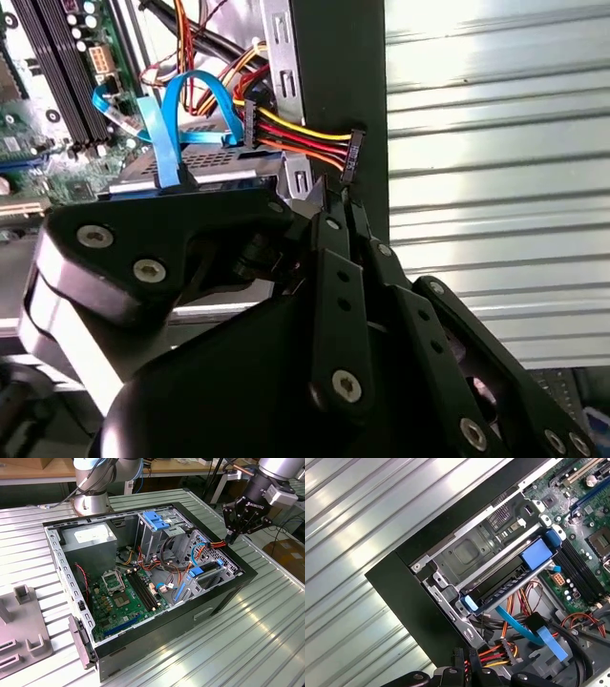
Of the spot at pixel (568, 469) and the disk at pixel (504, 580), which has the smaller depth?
the disk at pixel (504, 580)
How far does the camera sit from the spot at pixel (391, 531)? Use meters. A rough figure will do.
0.36 m
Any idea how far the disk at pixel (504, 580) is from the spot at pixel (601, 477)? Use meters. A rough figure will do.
0.30 m
